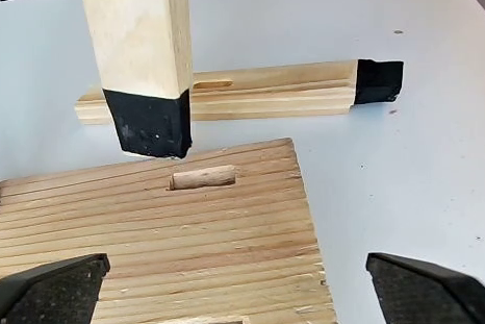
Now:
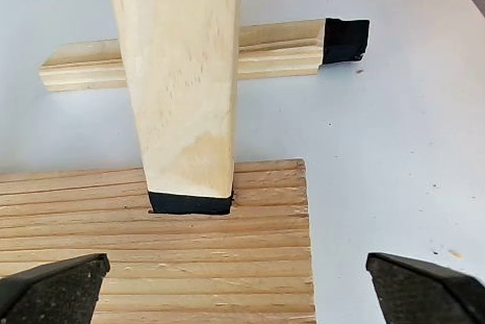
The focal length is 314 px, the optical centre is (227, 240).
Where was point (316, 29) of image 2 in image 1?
[348, 70]
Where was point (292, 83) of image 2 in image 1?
[323, 123]
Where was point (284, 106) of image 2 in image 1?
[314, 146]
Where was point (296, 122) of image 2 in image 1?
[326, 163]
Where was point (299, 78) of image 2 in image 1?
[329, 117]
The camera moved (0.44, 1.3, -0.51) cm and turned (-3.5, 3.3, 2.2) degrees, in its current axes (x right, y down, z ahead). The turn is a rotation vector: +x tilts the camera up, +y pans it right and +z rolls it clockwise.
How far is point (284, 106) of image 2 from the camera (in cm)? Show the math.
In image 1: (314, 146)
Lens distortion: small
Without the rotation = (314, 146) rotated by (3.5, -3.3, -2.2) degrees = (292, 123)
Shift in y = 123 − 106 = 17 px
Pixels from centre = 123 − 240 = -117 px
Depth = (focal length × move down − pixels from centre × move ahead) ÷ shift = (314 × 1.3 − (-117) × (-0.51)) ÷ 17 = (408.2 − 59.67) ÷ 17 = 348.53 ÷ 17 = 20.5 cm
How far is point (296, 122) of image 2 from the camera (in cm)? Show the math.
In image 1: (326, 163)
Lens distortion: small
Without the rotation = (326, 163) rotated by (3.5, -3.3, -2.2) degrees = (305, 140)
Shift in y = 140 − 122 = 18 px
Pixels from centre = 140 − 240 = -100 px
Depth = (focal length × move down − pixels from centre × move ahead) ÷ shift = (314 × 1.3 − (-100) × (-0.51)) ÷ 18 = (408.2 − 51) ÷ 18 = 357.2 ÷ 18 = 19.8 cm
